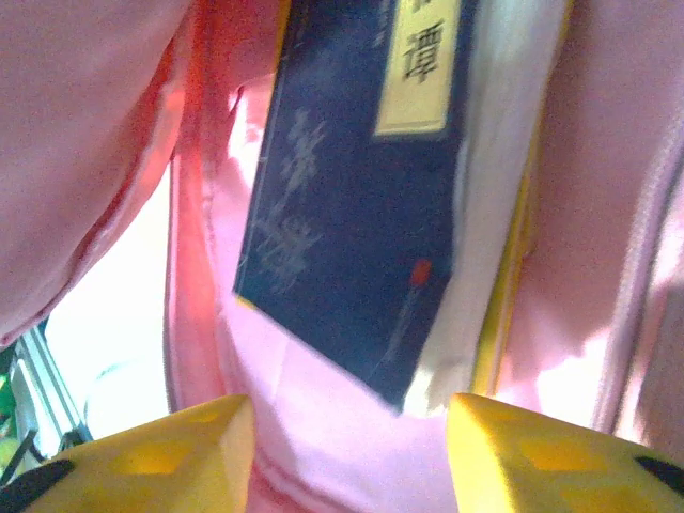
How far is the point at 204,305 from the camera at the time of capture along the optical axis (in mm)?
282

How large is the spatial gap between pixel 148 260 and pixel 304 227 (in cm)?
26.0

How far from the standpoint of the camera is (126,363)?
38.0 centimetres

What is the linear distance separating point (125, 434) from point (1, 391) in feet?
2.007

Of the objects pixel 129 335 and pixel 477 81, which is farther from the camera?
pixel 129 335

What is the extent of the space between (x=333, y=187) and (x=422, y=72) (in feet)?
0.166

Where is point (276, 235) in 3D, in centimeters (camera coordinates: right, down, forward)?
(-3.0, -1.1, 18.6)

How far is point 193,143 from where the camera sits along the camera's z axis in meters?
0.299

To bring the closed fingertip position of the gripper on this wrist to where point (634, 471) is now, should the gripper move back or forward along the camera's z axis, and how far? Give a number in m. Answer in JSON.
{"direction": "back", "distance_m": 0.034}

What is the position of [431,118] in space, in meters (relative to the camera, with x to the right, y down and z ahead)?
(0.027, -0.044, 0.128)

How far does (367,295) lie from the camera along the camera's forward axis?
141 mm

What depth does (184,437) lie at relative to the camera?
0.072m

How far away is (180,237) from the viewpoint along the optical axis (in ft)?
0.944

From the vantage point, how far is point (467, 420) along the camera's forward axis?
7.9 cm

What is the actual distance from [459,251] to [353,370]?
0.176 ft

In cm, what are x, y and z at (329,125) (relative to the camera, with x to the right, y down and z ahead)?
(-0.6, -5.4, 16.6)

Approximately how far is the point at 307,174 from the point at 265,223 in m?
0.034

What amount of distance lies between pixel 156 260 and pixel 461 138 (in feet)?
1.037

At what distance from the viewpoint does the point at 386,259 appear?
5.39 inches

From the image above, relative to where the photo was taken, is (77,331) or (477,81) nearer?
(477,81)

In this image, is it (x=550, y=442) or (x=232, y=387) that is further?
(x=232, y=387)

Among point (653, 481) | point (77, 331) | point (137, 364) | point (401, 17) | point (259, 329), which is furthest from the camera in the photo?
point (77, 331)

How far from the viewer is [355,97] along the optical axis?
15.5cm

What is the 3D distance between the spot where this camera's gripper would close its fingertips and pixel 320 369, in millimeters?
128

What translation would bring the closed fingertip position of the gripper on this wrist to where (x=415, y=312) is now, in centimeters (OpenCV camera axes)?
(2.1, -1.9, 3.6)

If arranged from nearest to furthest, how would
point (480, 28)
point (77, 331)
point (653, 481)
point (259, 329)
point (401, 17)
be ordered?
1. point (653, 481)
2. point (480, 28)
3. point (401, 17)
4. point (259, 329)
5. point (77, 331)

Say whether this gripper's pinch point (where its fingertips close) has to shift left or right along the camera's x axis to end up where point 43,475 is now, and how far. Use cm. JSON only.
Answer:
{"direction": "left", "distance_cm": 4.5}
